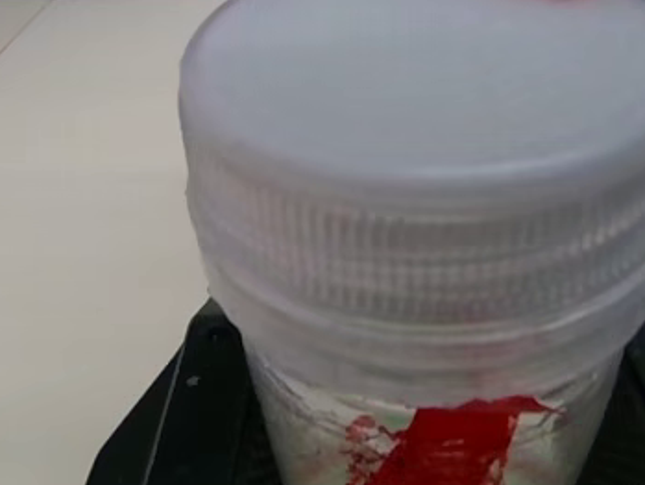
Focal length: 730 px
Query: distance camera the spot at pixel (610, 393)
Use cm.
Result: Roughly 7 centimetres.
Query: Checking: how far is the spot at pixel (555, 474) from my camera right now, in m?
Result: Around 0.06 metres.
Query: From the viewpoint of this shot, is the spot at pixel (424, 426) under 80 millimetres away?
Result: Yes
